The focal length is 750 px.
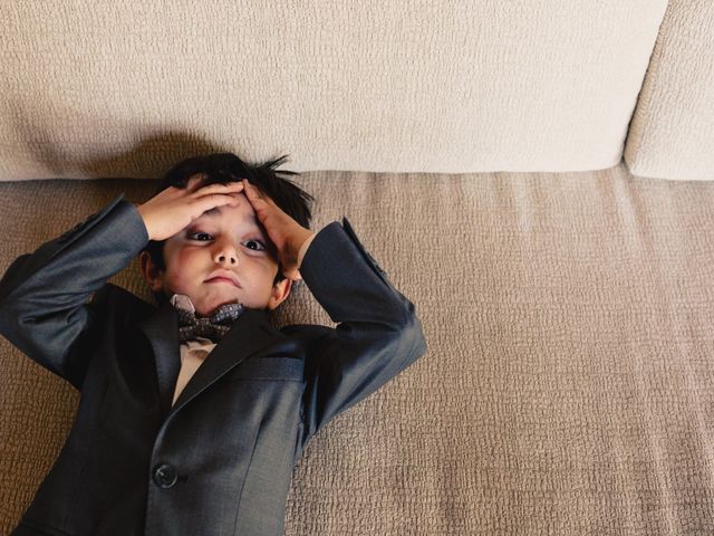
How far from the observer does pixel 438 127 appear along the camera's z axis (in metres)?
1.31

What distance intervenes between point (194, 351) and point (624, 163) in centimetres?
90

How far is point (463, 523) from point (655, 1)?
0.88 m

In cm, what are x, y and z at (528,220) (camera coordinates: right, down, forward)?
(31, -9, 137)

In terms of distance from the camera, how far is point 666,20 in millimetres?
1267

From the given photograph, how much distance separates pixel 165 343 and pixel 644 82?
937 mm

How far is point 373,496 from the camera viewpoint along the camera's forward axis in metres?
1.09

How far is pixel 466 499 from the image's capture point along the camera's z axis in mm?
1096

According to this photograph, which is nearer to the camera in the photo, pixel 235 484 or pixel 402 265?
pixel 235 484

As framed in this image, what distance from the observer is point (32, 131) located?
126cm

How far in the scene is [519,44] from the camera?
4.03 feet

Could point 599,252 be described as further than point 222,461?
Yes

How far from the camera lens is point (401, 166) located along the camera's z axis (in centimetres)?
138

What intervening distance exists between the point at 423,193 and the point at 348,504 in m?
0.58

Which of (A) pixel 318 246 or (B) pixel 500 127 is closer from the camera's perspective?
(A) pixel 318 246

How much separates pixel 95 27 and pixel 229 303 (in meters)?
0.48

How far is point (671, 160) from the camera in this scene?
1383mm

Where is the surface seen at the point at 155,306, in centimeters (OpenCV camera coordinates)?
(-32, 6, 119)

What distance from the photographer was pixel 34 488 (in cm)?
108

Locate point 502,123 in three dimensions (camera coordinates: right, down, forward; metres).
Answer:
(0.26, -0.25, 1.32)

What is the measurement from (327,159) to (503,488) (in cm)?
64
